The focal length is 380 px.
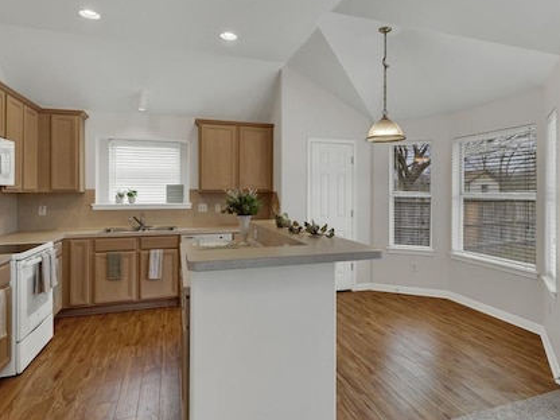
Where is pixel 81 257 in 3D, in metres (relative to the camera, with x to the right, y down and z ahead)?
(-2.22, 0.53, 4.62)

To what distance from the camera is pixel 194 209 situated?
5.55m

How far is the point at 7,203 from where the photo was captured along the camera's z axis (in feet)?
15.7

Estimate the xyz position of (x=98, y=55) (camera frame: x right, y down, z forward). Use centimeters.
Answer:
(-195, -170, 431)

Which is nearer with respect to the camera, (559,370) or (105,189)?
(559,370)

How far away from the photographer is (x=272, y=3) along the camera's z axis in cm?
304

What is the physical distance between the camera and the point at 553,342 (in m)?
2.97

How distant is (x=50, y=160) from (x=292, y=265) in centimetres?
409

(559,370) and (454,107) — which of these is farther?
(454,107)

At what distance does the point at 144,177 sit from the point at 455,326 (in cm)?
437

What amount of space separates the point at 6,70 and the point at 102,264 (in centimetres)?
234

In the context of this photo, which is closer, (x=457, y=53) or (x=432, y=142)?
(x=457, y=53)

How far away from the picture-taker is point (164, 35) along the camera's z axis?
3.83 metres

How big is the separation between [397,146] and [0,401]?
4.70 m

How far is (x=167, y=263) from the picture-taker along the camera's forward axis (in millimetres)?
4834

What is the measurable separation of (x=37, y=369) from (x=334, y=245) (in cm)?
272

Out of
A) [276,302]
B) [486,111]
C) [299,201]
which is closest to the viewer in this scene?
[276,302]

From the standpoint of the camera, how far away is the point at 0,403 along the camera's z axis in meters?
2.82

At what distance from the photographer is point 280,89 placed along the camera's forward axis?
4.86 m

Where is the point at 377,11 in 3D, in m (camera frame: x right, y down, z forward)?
(0.82, -1.66, 2.99)

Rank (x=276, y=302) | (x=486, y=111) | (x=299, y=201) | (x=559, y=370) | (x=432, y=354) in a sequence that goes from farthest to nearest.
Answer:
1. (x=299, y=201)
2. (x=486, y=111)
3. (x=432, y=354)
4. (x=559, y=370)
5. (x=276, y=302)

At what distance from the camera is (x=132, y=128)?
17.4 feet

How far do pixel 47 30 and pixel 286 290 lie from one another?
370 centimetres
